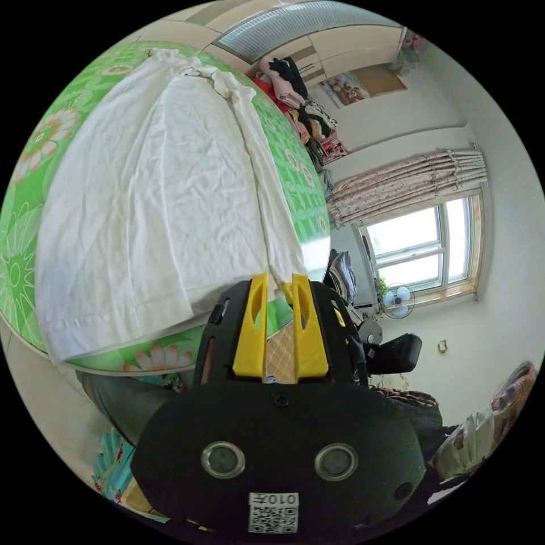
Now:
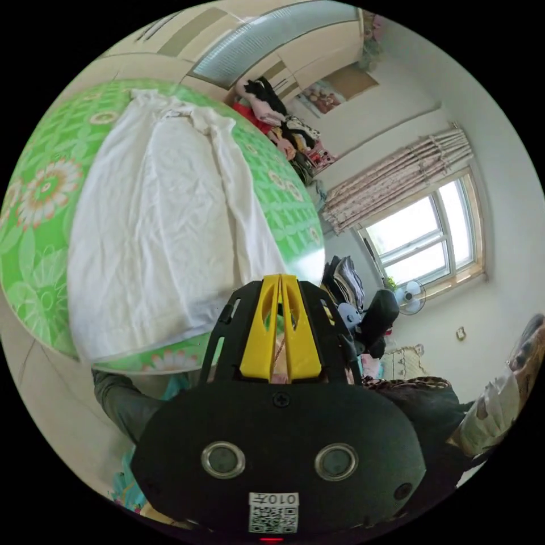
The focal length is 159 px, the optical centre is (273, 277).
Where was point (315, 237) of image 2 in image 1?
[323, 227]
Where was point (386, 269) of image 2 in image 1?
[380, 270]
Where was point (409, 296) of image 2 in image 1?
[398, 300]
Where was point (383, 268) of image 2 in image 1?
[377, 268]
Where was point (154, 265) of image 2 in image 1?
[147, 232]
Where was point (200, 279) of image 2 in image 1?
[203, 255]
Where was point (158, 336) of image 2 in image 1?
[147, 326]
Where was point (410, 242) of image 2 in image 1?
[408, 247]
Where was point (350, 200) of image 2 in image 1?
[357, 195]
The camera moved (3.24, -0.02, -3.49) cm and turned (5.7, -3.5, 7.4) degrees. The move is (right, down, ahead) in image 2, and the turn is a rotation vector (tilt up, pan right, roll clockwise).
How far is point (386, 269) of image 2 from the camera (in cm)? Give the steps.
In image 1: (380, 270)
Lens distortion: too large to triangulate
Depth: about 245.6 cm
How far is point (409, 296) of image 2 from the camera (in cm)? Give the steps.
In image 1: (398, 300)
Lens distortion: too large to triangulate
Depth: about 181.1 cm
